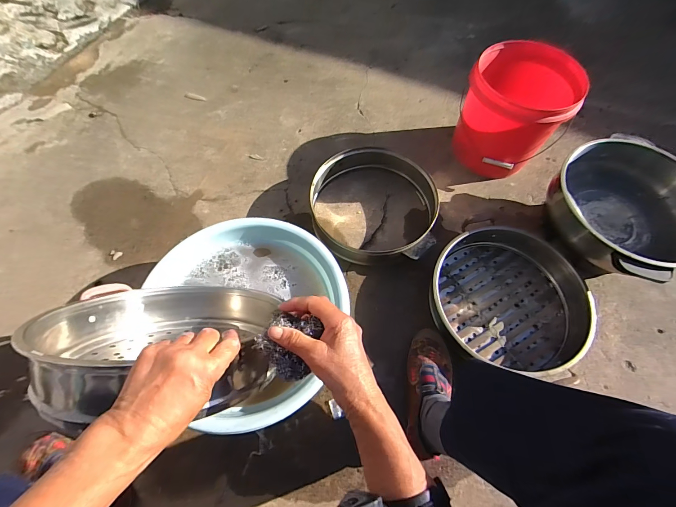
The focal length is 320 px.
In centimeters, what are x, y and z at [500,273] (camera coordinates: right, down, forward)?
(38.1, 4.7, 73.5)

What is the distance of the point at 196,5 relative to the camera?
1265 mm

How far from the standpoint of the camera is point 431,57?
1095 mm

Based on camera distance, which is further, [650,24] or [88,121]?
[650,24]

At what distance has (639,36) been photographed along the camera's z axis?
116.1cm

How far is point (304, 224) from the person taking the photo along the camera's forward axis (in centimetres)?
81.3

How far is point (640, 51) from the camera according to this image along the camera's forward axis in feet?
3.750

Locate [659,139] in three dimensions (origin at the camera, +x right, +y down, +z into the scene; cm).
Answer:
(106.9, -38.1, 104.4)

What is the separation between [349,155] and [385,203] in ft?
0.505

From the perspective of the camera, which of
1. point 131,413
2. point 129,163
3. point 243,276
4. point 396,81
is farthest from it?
point 396,81

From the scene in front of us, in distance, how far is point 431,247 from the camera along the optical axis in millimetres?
707

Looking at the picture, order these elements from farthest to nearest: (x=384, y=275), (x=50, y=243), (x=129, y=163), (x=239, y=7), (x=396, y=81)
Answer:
1. (x=239, y=7)
2. (x=396, y=81)
3. (x=129, y=163)
4. (x=50, y=243)
5. (x=384, y=275)

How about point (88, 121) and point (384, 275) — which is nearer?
point (384, 275)

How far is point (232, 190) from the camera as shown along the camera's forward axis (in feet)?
2.798

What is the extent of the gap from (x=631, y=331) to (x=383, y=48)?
3.654 feet

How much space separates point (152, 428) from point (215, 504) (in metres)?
0.418

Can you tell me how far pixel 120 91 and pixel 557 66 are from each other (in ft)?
4.120

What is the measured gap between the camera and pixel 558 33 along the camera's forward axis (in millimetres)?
1159

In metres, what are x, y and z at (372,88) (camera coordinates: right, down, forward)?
(0.114, -0.535, 1.032)

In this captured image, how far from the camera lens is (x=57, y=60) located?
3.603 ft

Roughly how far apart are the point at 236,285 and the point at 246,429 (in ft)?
0.854

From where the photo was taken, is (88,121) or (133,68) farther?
(133,68)

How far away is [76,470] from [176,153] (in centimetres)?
85.9
